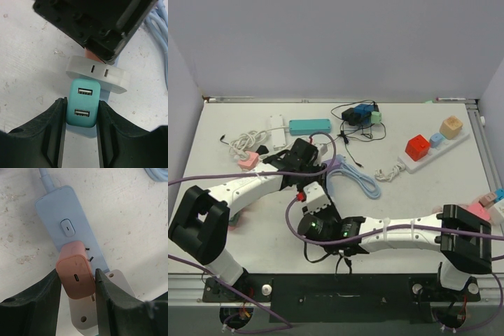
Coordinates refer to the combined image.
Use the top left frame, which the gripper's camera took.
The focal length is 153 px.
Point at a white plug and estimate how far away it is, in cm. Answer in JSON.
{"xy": [95, 74], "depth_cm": 14.4}
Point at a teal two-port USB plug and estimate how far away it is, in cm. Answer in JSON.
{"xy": [83, 105], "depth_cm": 12.7}
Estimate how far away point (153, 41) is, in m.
0.286
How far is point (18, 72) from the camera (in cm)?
22.9
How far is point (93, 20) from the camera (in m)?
0.088
